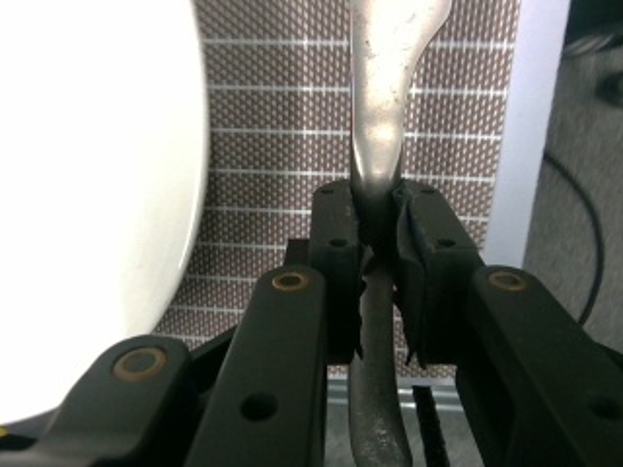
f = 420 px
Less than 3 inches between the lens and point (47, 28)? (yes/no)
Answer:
No.
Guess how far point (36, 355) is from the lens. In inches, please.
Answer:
That's 6.0 inches.
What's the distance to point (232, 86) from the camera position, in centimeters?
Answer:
About 13.1 centimeters.
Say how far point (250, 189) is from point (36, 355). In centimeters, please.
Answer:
Somewhere around 9.4 centimeters.
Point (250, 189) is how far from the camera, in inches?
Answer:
I'd say 5.6 inches.
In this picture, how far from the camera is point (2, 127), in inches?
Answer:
Point (2, 127) sits about 5.5 inches away.
